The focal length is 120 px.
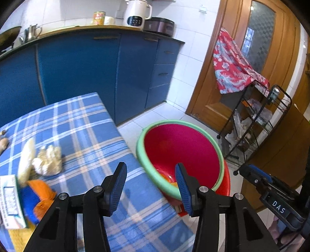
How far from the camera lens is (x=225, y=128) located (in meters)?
1.166

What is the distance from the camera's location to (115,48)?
586 mm

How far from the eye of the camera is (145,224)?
136 millimetres

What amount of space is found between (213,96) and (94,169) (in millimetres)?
1246

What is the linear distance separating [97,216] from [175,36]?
1.452 meters

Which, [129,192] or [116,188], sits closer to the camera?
[116,188]

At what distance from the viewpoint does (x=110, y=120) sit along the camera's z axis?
0.290 metres

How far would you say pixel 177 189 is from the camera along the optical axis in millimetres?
200

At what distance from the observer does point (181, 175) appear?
3.72 inches

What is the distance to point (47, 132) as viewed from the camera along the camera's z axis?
21.3cm

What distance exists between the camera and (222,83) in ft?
2.976

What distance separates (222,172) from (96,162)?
0.297 m

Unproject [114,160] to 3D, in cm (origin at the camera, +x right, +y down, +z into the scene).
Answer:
(-7.5, 6.2, 21.1)

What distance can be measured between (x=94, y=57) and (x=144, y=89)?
0.579 meters

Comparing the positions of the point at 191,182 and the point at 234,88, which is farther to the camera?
the point at 234,88

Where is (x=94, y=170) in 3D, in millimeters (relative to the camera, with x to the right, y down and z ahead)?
(-105, 77, 184)

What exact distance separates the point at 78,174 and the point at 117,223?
104 mm

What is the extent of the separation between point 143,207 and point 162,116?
1165 mm

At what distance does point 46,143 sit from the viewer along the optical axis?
0.192 m

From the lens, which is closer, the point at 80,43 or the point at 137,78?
the point at 80,43

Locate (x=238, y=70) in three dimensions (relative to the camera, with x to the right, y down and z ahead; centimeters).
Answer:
(72.3, -49.2, 81.1)

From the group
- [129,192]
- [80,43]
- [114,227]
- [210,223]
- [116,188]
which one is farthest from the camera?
[80,43]

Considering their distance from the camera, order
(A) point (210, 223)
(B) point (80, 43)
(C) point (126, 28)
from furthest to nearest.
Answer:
(C) point (126, 28) > (B) point (80, 43) > (A) point (210, 223)
